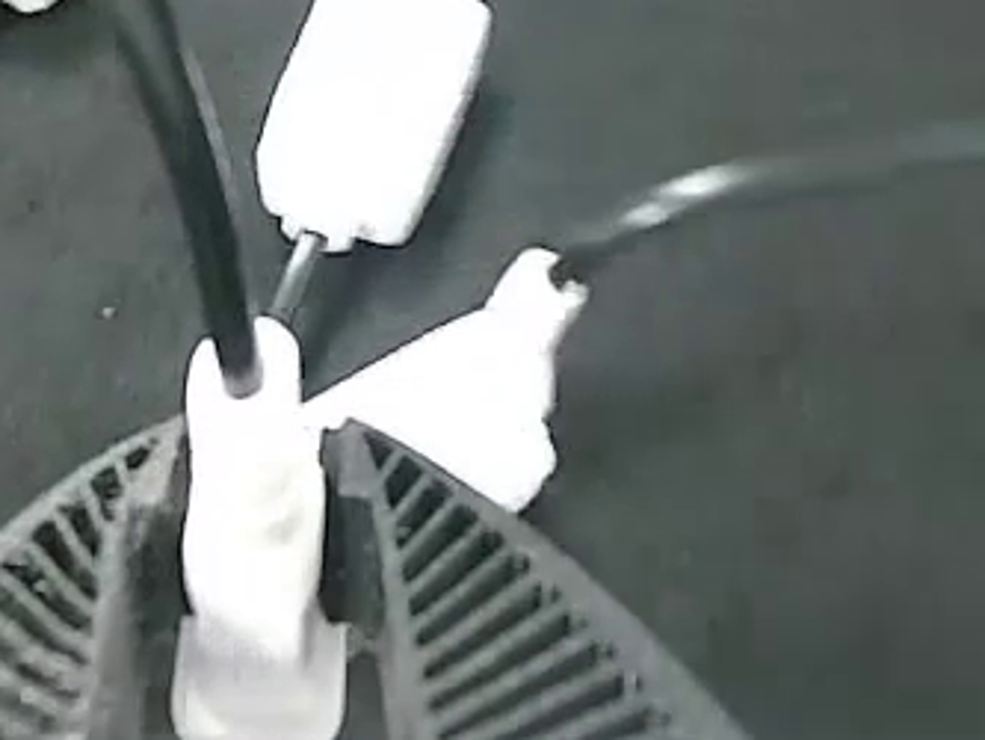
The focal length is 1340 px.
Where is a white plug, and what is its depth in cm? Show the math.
Location: (465, 395)
Opposite edges: (432, 333), (539, 486)
Size in pixels = √((539 − 432)² + (486 − 333)²) = 187 px
Physical size ≈ 3.0 cm
Distance from the camera = focal length × physical size ÷ size in pixels = 1340 × 3.0 ÷ 187 = 21.5 cm
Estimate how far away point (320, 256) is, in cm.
23.9
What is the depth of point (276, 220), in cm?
25.4
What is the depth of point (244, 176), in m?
0.259
